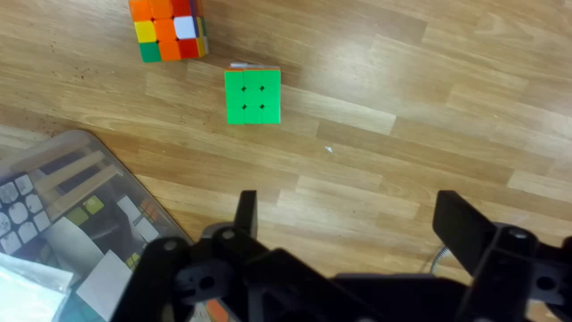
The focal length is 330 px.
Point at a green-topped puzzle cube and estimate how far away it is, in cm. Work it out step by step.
Location: (251, 81)
Edge pixels: (252, 65), (252, 123)
Span in pixels = 123 - 65 = 58 px
True span ≈ 6.0 cm
Depth = focal length · true span / span in pixels = 330 · 6.0 / 58 = 34.1 cm
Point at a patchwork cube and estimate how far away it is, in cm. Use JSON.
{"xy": [170, 23], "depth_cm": 30.7}
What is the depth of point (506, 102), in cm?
41.2
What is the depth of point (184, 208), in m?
0.46
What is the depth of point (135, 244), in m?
0.38
